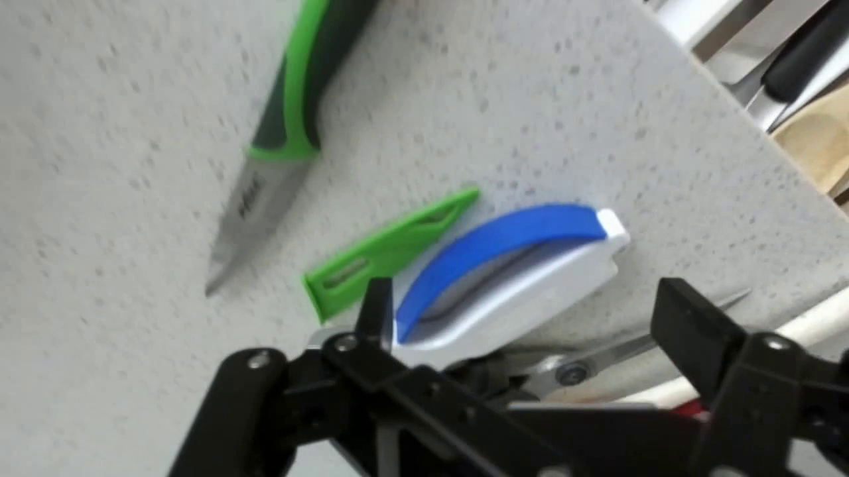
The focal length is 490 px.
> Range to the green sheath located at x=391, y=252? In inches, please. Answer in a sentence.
The camera is separated from the green sheath located at x=391, y=252 by 8.8 inches.
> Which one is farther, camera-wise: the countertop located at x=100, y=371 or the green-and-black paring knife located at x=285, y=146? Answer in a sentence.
Comparing the countertop located at x=100, y=371 with the green-and-black paring knife located at x=285, y=146, the object at greater depth is the countertop.
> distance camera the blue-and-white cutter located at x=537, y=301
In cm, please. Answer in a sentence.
In camera coordinates, the blue-and-white cutter located at x=537, y=301 has a depth of 22.7 centimeters.
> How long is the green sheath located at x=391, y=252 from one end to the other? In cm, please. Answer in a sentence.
Along its longest axis, the green sheath located at x=391, y=252 measures 9.6 centimeters.
